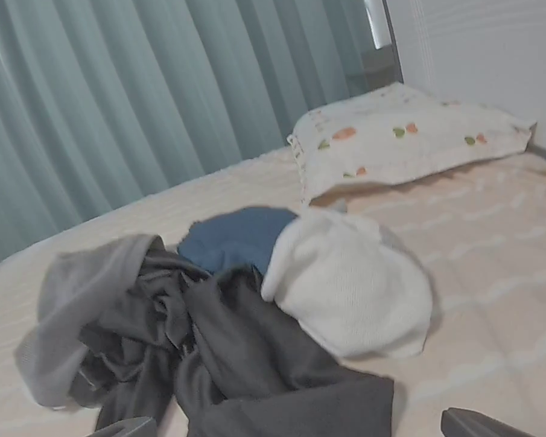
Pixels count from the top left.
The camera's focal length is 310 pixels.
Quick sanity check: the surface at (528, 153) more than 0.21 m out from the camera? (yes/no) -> yes
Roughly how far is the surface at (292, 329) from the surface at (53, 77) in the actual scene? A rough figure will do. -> 1.71 m
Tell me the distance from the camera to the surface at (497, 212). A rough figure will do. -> 0.37 m
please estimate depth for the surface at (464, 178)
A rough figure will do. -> 0.47 m
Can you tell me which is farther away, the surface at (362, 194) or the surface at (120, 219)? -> the surface at (120, 219)
